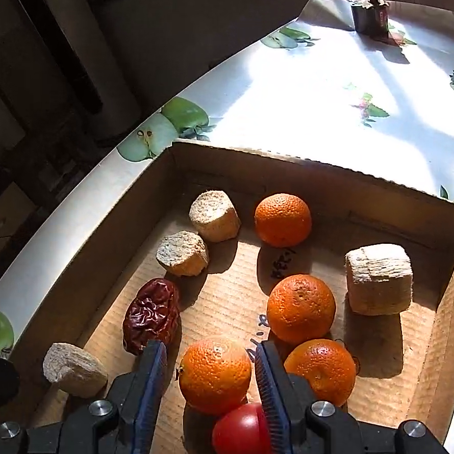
> For my lab report, what is the width of the orange at x=282, y=215?
around 3.1cm
> what depth is the orange at x=282, y=215 at
around 16.2cm
> What is the depth value of the red tomato?
around 11.0cm
> Using depth, how far is the red tomato at x=242, y=445 from the orange at x=282, y=215?
around 11.4cm
